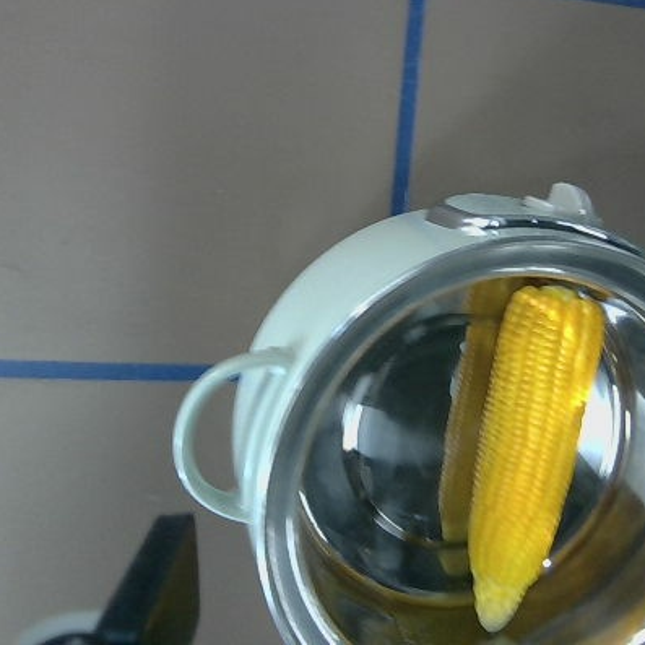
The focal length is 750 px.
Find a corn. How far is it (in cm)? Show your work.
Location: (549, 337)
Edge pixels: (477, 448), (572, 469)
Apparent span = √((572 - 477)² + (469 - 448)²) = 97 px
True span ≈ 4.8 cm
Depth = focal length · true span / apparent span = 750 · 4.8 / 97 = 37.1 cm
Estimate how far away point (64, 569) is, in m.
0.44
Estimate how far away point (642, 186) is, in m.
0.49
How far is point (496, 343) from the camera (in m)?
0.40
